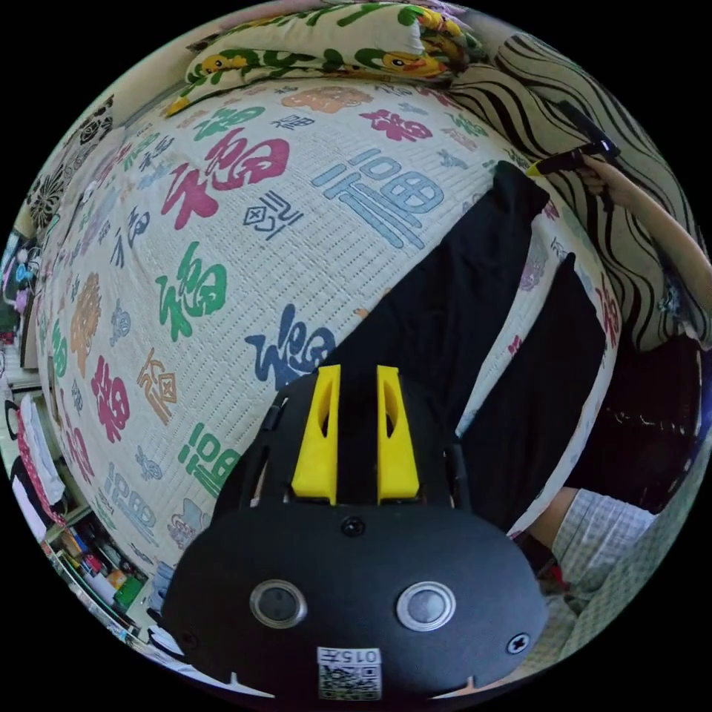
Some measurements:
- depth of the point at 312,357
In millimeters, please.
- Approximately 249 mm.
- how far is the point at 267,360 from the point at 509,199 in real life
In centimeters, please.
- My estimate is 55.9 cm.
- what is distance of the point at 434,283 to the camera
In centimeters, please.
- Its depth is about 27.0 cm.
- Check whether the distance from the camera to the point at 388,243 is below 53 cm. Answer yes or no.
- yes
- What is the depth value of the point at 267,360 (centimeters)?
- 24.1 cm from the camera.
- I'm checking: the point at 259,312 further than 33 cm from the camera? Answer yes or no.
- no
